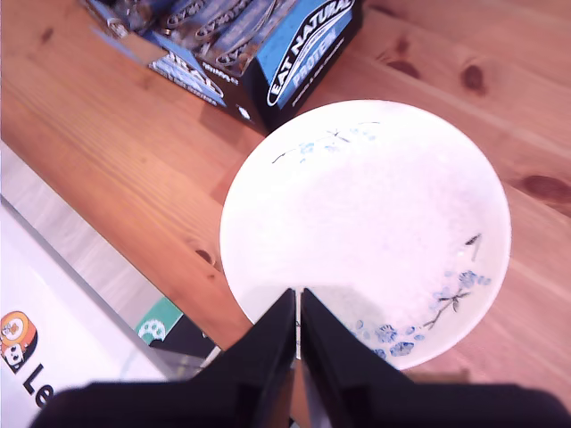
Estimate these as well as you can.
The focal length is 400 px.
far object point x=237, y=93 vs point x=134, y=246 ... Point x=134, y=246.
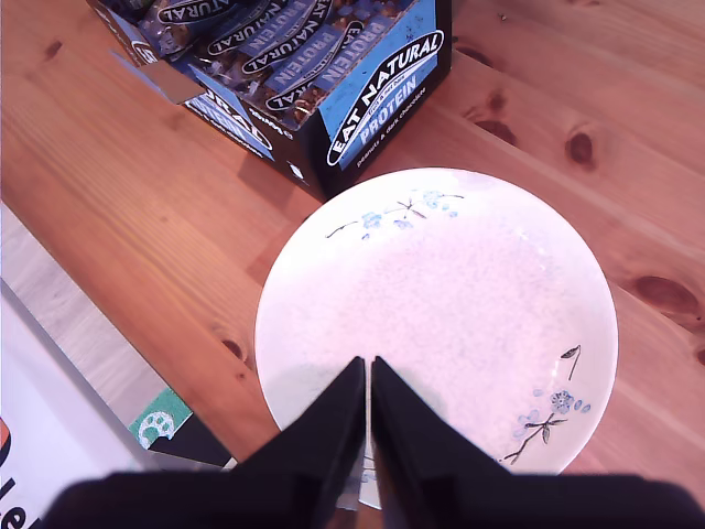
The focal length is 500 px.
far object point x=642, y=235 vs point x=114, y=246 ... Point x=114, y=246.
